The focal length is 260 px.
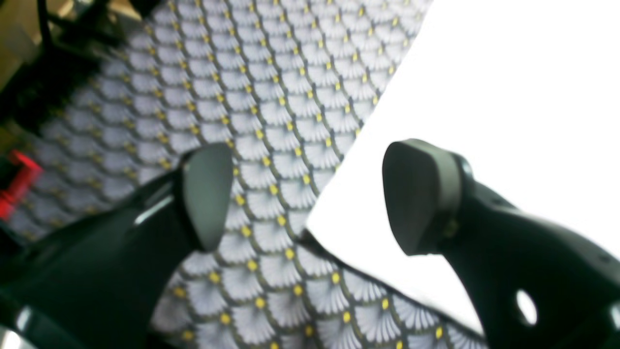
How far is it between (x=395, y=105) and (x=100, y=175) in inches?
10.23

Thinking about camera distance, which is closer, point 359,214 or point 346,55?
point 359,214

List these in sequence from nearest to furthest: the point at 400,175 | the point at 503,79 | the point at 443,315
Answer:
the point at 400,175 → the point at 443,315 → the point at 503,79

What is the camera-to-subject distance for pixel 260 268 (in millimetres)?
190

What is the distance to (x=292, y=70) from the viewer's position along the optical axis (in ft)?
0.83

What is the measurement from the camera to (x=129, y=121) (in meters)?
0.24

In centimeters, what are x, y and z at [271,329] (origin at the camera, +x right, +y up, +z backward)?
(-3.0, -10.3, -17.6)

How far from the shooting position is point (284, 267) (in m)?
0.19

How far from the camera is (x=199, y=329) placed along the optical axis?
0.18 meters

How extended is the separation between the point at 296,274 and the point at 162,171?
140 millimetres

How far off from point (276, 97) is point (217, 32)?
0.11 meters

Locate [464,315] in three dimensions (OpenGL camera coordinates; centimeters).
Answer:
(9.8, -9.1, -17.1)

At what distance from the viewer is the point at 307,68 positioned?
0.25 metres

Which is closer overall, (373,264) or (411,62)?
(373,264)

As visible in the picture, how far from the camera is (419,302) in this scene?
179 millimetres

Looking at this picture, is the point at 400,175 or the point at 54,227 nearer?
the point at 400,175

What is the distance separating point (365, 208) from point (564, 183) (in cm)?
15.9

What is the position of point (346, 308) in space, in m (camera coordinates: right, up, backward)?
(0.021, -0.089, -0.180)

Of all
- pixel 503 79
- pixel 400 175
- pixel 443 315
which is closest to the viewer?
pixel 400 175

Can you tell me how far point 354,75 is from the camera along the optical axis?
249 mm

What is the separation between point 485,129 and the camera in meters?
0.22

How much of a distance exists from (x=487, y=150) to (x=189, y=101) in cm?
26.5

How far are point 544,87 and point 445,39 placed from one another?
100mm
